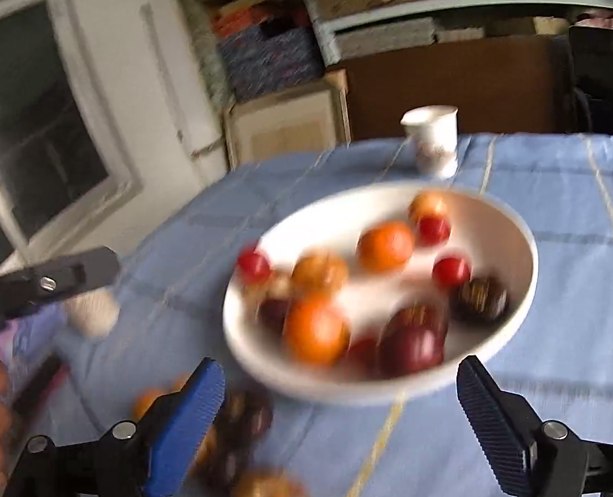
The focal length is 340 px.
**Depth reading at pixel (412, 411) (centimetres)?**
About 18.0cm.

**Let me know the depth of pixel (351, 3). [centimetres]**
Around 103.3cm.

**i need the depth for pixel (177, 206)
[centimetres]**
Depth: 150.3cm.

